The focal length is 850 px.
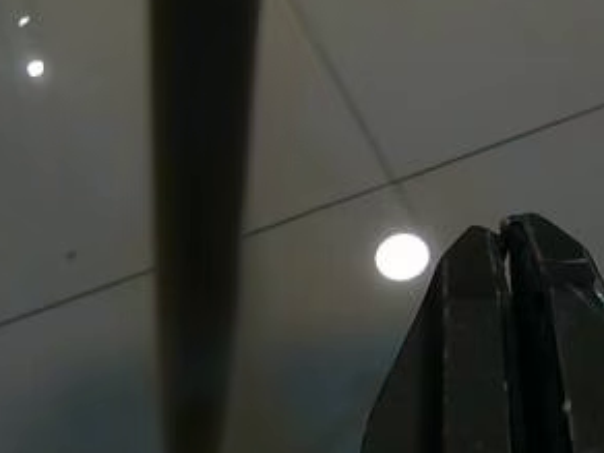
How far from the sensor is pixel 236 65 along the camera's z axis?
1.134 feet

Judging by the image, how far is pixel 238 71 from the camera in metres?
0.350

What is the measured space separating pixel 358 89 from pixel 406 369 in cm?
98.5

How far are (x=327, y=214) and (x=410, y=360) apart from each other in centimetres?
87.1

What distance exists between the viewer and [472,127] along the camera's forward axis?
100.5 centimetres

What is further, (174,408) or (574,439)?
(174,408)

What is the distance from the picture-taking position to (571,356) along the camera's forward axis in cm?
7.8

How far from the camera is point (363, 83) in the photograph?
1.053 m

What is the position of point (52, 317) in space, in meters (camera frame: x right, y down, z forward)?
(-0.245, 0.089, 0.922)

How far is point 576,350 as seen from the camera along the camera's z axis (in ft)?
0.257

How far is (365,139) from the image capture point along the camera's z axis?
39.60 inches

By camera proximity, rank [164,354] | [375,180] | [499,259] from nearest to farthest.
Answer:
[499,259] → [164,354] → [375,180]

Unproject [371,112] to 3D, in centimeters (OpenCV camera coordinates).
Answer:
(8.5, -13.8, 102.8)

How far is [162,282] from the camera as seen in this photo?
0.458 m

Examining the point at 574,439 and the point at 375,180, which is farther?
the point at 375,180
